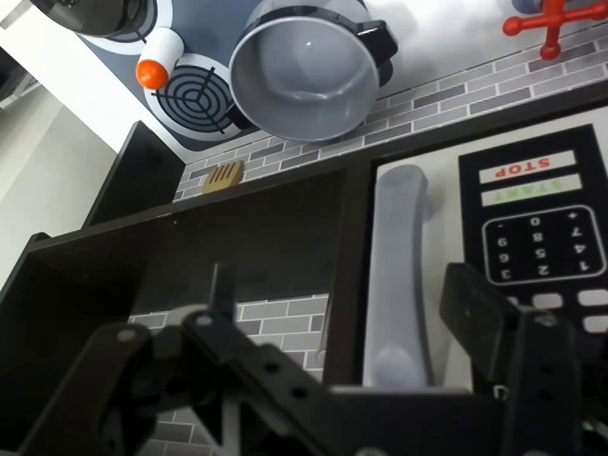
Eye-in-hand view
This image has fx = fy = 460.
**closest to cam between the orange-capped shaker and the grey microwave handle at pixel (395, 347)?**
The closer one is the grey microwave handle.

**How wide is the orange-capped shaker, for grasping purposes?**
That'd be about 3.1 centimetres.

**Checking: how far is the black lid at pixel (105, 21) from the orange-capped shaker at pixel (161, 52)?**
Roughly 6.0 centimetres in a straight line.

